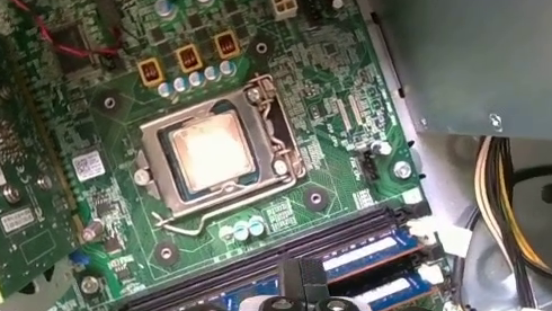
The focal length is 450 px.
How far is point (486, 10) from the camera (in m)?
0.13
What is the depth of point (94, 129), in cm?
20.7
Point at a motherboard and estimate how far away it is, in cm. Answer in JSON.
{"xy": [180, 114], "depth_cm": 20.4}
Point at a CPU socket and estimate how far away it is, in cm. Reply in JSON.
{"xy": [219, 156], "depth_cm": 20.4}
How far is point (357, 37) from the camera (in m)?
0.21
